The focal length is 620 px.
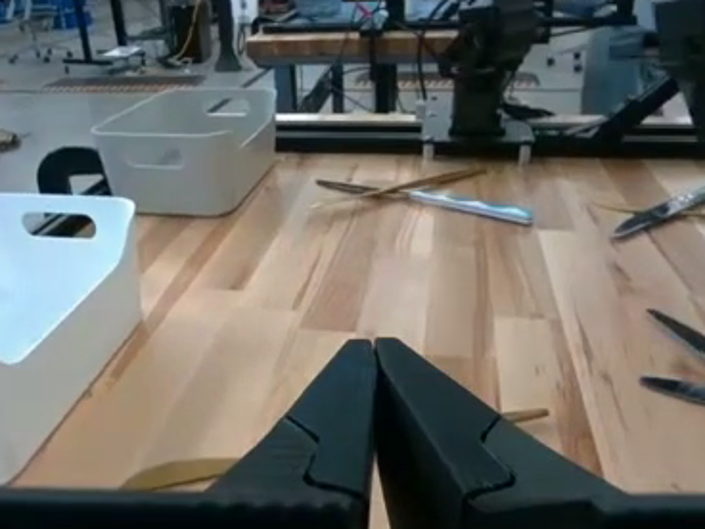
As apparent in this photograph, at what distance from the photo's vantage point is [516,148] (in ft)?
2.326

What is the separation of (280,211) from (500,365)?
0.291 meters

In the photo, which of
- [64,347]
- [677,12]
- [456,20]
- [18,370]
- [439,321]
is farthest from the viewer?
[456,20]

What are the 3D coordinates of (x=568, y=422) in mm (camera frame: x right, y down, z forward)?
(112, 82, 328)

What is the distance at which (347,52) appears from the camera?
1755 millimetres

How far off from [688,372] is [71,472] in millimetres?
341

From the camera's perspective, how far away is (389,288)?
0.458 meters

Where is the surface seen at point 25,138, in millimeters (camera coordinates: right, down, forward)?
(-2054, -789, 3780)

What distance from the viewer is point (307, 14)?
1921 millimetres

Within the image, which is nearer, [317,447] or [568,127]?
[317,447]

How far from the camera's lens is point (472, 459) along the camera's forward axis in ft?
0.214

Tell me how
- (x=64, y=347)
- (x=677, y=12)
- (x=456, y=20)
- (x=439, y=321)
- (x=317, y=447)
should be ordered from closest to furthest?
(x=317, y=447) < (x=64, y=347) < (x=439, y=321) < (x=677, y=12) < (x=456, y=20)

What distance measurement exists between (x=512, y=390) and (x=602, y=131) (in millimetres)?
453

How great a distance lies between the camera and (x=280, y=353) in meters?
0.389

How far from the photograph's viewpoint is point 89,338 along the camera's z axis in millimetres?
347

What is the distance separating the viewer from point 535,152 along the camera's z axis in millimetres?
716

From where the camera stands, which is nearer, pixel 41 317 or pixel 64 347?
pixel 64 347

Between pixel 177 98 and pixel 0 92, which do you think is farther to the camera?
pixel 0 92

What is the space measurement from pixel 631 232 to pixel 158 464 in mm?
420

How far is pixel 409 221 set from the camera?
566 mm

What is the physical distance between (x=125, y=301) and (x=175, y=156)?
0.714 feet

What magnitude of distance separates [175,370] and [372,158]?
0.423 m

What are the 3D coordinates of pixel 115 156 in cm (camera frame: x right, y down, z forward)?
(-22.4, -10.3, 57.5)
